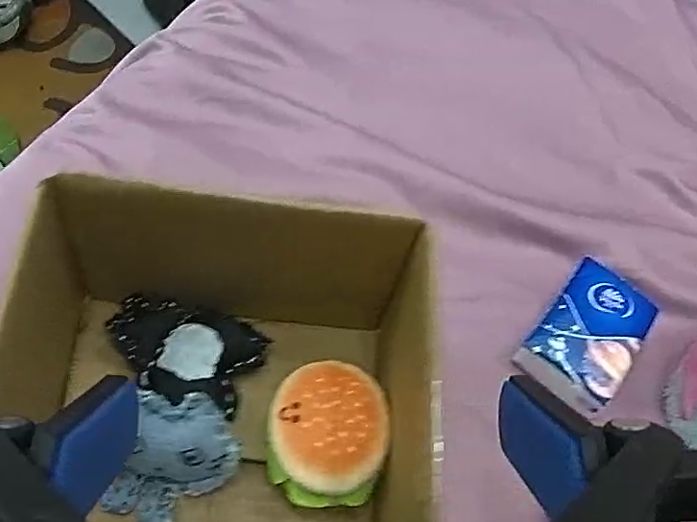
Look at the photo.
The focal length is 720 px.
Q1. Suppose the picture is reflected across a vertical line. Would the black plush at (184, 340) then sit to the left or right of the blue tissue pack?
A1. right

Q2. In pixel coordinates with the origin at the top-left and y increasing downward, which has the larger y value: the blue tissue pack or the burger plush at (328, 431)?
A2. the burger plush

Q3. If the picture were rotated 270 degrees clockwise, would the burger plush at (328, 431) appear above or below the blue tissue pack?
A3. below

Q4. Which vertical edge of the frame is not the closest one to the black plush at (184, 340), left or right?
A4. right

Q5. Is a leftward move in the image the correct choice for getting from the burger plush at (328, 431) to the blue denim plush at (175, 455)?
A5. yes

